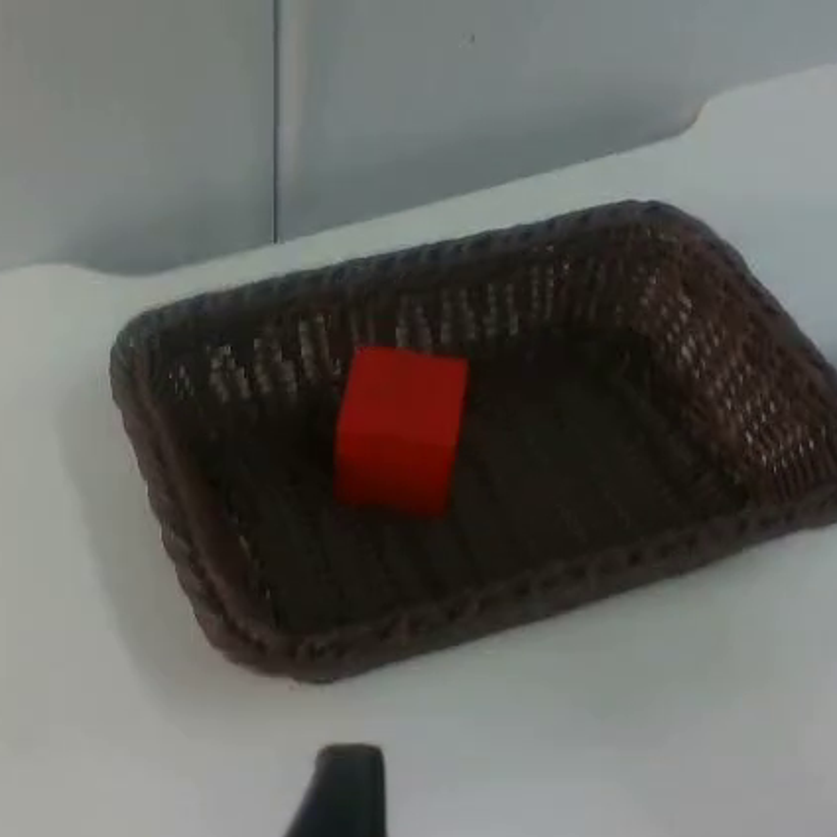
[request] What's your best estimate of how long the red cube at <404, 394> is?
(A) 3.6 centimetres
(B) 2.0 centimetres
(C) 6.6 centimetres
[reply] C
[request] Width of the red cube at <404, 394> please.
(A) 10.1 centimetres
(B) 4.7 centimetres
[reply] B
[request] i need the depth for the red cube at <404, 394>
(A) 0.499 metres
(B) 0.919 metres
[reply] A
